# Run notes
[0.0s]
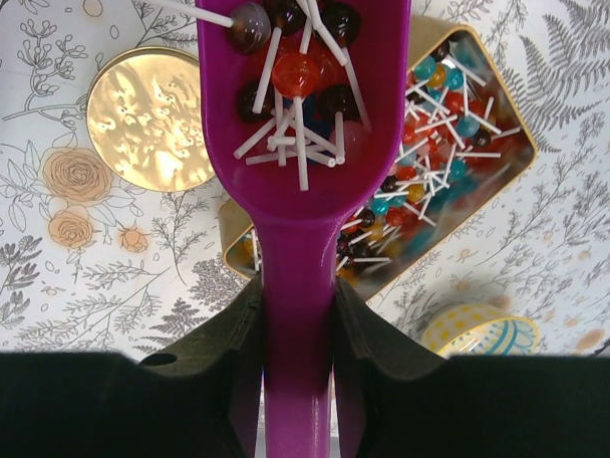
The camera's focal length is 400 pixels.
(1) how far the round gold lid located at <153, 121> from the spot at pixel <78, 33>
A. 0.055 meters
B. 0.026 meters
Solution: A. 0.055 meters
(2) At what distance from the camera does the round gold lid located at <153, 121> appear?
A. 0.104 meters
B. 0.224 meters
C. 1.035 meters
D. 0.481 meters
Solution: B. 0.224 meters
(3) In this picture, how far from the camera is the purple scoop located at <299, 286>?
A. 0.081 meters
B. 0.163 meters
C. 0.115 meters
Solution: C. 0.115 meters
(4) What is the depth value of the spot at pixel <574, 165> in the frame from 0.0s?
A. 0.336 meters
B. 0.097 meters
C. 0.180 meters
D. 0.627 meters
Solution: A. 0.336 meters
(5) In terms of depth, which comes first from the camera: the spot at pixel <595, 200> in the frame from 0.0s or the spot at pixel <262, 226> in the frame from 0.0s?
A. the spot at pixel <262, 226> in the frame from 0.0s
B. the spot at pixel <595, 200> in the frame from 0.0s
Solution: A. the spot at pixel <262, 226> in the frame from 0.0s
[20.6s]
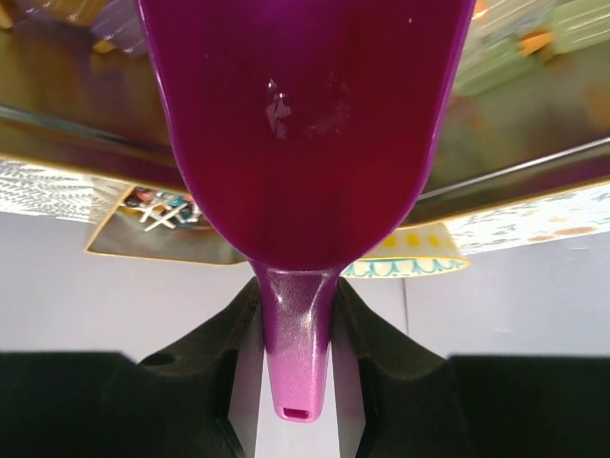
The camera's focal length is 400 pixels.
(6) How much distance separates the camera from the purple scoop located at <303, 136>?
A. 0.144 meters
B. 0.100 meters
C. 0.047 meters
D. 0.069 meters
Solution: B. 0.100 meters
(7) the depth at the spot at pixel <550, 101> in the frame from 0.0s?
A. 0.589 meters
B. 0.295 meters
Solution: B. 0.295 meters
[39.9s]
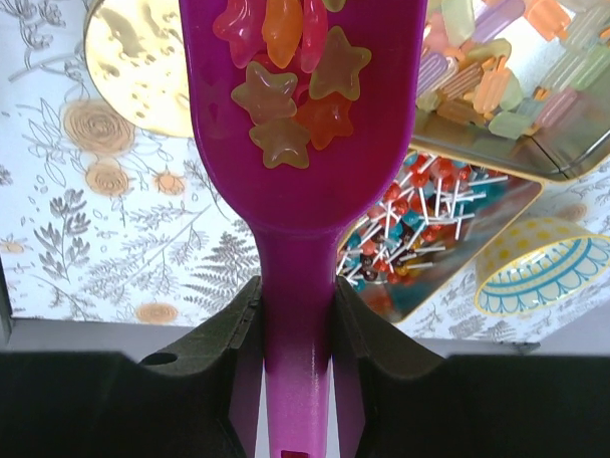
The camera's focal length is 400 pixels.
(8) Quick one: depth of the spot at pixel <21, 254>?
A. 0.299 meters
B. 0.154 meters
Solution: A. 0.299 meters
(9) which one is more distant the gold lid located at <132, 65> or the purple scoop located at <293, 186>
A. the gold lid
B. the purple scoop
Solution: A. the gold lid
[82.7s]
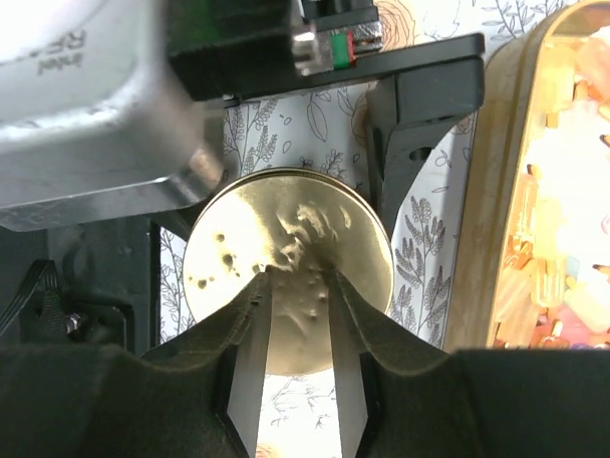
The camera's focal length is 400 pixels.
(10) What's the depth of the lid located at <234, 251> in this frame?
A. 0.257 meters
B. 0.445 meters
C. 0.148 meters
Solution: C. 0.148 meters
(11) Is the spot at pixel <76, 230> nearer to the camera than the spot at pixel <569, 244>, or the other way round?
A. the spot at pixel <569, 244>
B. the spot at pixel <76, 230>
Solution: A. the spot at pixel <569, 244>
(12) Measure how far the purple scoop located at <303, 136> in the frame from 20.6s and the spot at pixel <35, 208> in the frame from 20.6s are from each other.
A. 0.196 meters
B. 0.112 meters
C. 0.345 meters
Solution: C. 0.345 meters
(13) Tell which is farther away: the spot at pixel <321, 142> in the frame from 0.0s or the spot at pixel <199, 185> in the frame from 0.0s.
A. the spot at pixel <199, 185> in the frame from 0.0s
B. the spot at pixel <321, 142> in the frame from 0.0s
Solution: A. the spot at pixel <199, 185> in the frame from 0.0s
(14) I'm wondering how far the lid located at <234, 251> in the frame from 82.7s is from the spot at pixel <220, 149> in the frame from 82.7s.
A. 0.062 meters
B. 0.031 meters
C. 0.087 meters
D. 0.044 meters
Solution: C. 0.087 meters
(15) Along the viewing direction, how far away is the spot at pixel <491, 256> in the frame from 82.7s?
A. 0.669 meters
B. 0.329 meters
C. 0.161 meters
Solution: C. 0.161 meters
